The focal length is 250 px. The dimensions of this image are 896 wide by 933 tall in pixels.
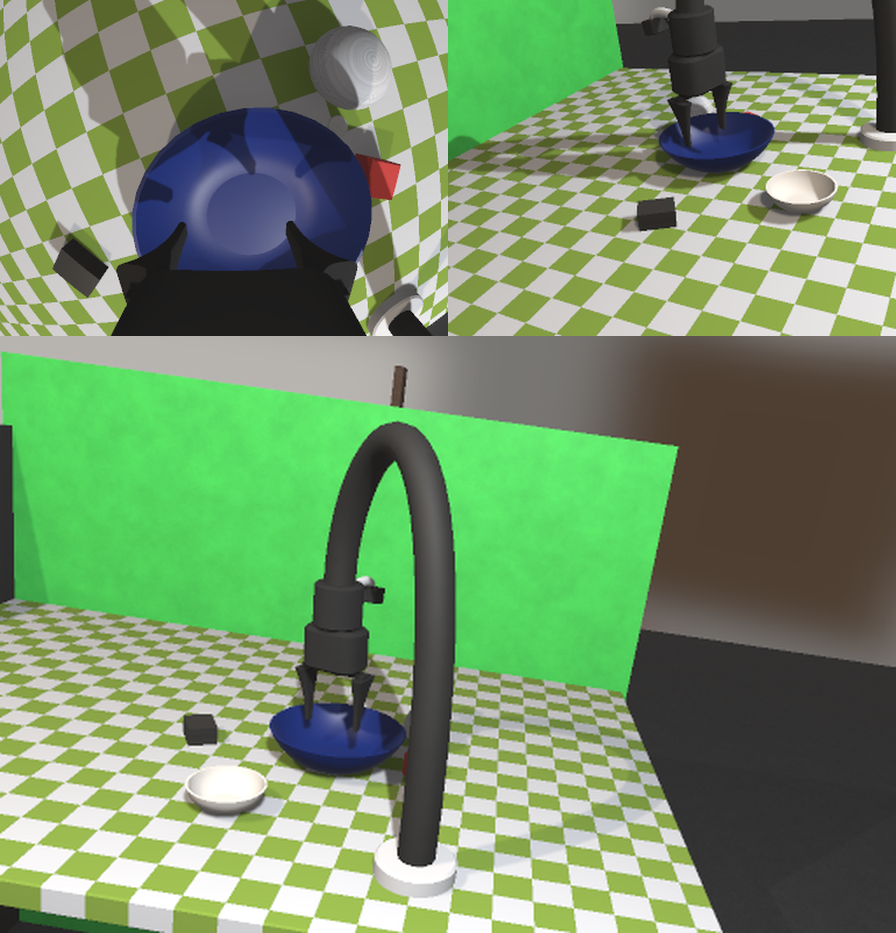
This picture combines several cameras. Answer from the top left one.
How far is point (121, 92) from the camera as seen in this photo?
0.647 feet

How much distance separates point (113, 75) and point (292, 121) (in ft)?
0.520

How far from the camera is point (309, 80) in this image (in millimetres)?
194

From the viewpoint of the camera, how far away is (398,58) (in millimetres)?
187

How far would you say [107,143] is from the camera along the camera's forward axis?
206mm

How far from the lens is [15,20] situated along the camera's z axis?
0.177 meters

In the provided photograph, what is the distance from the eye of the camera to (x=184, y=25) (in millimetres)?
185

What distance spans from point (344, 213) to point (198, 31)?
199mm

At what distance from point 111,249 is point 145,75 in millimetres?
175

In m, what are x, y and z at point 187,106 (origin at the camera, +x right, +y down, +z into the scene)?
(-0.031, -0.051, 0.200)

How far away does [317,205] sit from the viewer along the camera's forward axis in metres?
0.205

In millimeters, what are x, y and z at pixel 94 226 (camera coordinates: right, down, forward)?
(-132, 60, 223)

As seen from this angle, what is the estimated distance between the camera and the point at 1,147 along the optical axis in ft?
0.680

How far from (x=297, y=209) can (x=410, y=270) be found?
203 millimetres

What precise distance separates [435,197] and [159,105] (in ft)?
1.061

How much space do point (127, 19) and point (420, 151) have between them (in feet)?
1.070

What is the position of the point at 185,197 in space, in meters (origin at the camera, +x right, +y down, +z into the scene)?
(-0.032, 0.025, 0.203)

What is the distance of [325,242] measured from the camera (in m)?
0.203
